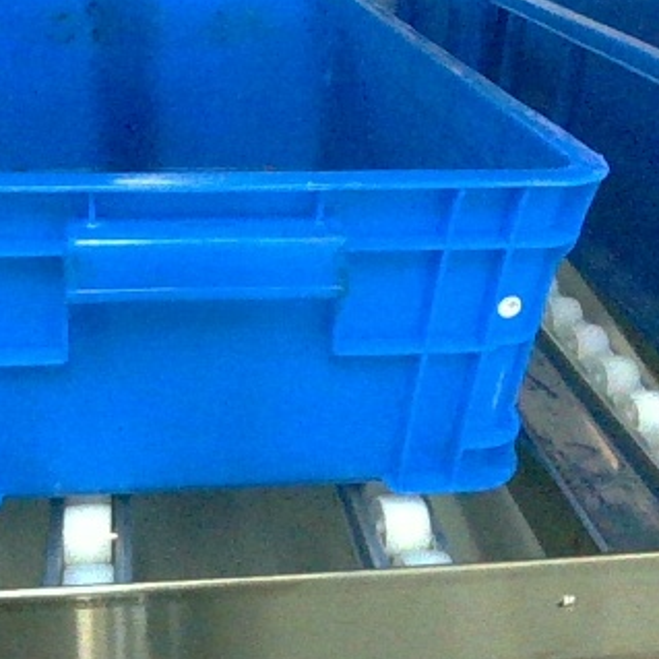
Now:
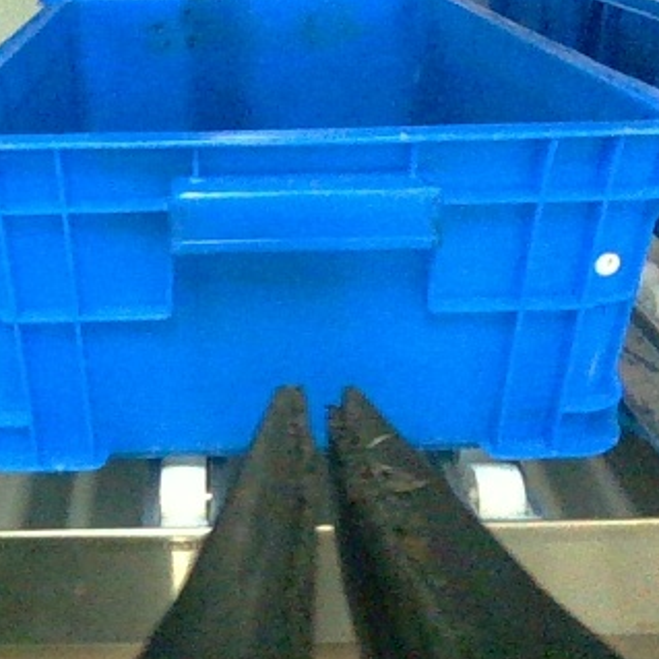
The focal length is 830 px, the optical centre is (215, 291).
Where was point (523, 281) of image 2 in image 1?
[427, 325]
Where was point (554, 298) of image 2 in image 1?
[457, 341]
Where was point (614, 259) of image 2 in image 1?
[516, 302]
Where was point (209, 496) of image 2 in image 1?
[114, 536]
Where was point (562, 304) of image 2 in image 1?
[465, 347]
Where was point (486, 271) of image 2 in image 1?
[392, 314]
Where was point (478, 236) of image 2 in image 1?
[385, 281]
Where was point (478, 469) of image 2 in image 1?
[384, 501]
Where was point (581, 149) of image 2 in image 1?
[488, 198]
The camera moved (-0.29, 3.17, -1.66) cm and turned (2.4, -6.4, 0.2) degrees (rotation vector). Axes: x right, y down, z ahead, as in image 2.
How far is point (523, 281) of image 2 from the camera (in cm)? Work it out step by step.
In image 1: (427, 325)
Lens distortion: small
With the camera's turn undone = (427, 325) rotated by (-2.4, 6.4, -0.2) degrees = (530, 361)
Disparity in y = 361 - 281 = 80 px
Pixels from centre = 361 - 291 = 70 px
Depth = (focal length × move down - pixels from centre × move ahead) / disparity = (830 × 3.17 - 70 × (-1.66)) / 80 = (2631.1 - (-116.2)) / 80 = 2747.3 / 80 = 34.3 cm
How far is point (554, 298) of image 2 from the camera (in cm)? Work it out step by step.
In image 1: (457, 341)
Lens distortion: small
With the camera's turn undone = (457, 341) rotated by (-2.4, 6.4, -0.2) degrees = (563, 378)
Disparity in y = 378 - 298 = 80 px
Pixels from centre = 378 - 291 = 87 px
Depth = (focal length × move down - pixels from centre × move ahead) / disparity = (830 × 3.17 - 87 × (-1.66)) / 80 = (2631.1 - (-144.42)) / 80 = 2775.52 / 80 = 34.7 cm
